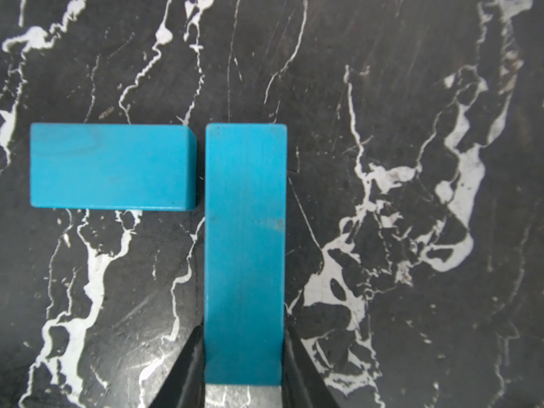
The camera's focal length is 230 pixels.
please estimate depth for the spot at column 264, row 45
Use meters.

Roughly 0.098m.

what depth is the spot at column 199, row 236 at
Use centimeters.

It's roughly 9.5cm from the lens.

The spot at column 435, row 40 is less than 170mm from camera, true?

Yes.

